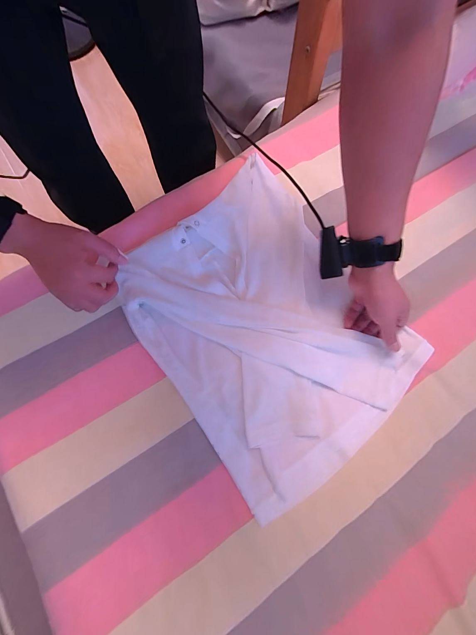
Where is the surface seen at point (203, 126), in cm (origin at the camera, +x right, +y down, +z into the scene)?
(-7.4, -40.7, 56.5)

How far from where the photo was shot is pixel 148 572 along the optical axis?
1.132 feet

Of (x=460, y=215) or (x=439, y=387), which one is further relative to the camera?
(x=460, y=215)

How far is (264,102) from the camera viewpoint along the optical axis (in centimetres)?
73.7

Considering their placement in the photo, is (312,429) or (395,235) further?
(312,429)

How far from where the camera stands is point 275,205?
0.51 m

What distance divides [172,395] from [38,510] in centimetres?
22.0

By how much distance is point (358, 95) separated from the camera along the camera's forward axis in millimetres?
261

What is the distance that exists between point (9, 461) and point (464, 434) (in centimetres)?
67.6

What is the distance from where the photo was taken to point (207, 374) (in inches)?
16.82

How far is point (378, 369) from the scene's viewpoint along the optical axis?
0.43 metres

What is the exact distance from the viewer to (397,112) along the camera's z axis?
10.00 inches

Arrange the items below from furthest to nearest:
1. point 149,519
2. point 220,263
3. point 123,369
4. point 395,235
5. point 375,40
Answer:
point 220,263 > point 123,369 > point 149,519 > point 395,235 > point 375,40

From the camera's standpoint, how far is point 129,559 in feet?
1.13

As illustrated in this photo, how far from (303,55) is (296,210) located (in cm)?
31.6

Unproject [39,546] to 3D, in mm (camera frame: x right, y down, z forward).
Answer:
(-258, 297, 345)

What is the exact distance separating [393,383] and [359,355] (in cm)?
6.6

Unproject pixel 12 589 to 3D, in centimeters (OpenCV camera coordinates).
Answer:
(-38.7, 46.6, 45.6)

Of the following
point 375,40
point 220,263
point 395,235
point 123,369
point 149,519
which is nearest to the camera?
point 375,40

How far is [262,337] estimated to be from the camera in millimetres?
429

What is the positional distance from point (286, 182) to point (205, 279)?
255 mm

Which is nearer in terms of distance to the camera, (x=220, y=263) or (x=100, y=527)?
(x=100, y=527)

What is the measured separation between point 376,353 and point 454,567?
29.7 cm
